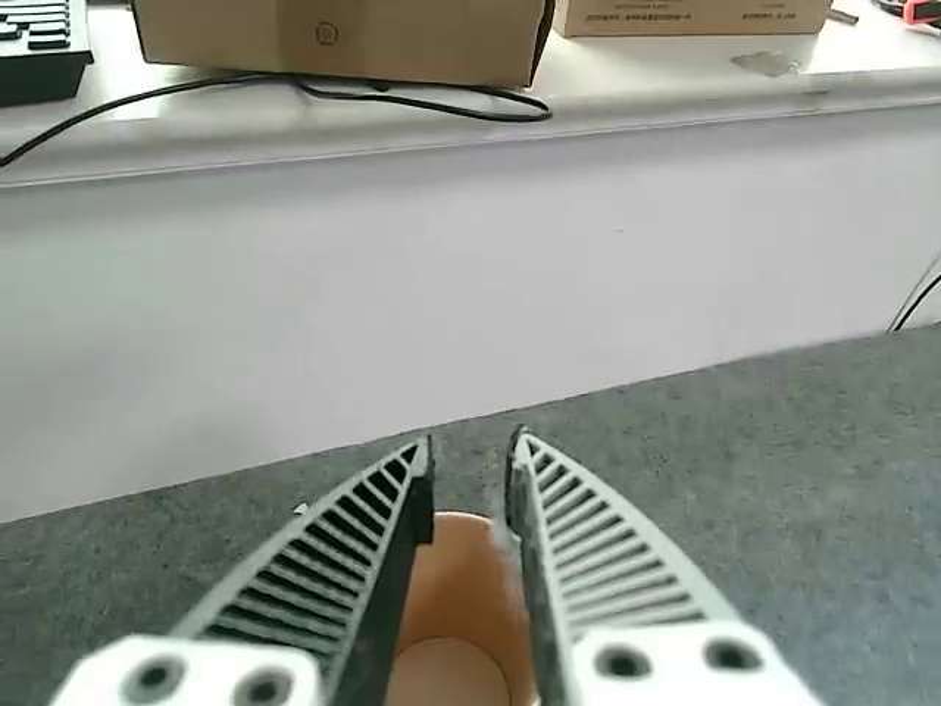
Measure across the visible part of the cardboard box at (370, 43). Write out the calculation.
Physical size ≈ 19.1 cm
Edge pixels: (141, 43), (544, 43)
Size in pixels = 544 - 141 = 403 px
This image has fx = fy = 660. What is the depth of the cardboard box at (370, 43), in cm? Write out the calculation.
Distance from the camera = focal length * physical size / size in pixels = 660 * 19.1 / 403 = 31.3 cm
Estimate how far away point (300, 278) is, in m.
0.404
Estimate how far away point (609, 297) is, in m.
0.498
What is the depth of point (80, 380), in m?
0.400
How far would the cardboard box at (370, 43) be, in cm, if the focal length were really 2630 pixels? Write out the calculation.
Distance from the camera = focal length * physical size / size in pixels = 2630 * 19.1 / 403 = 124.6 cm
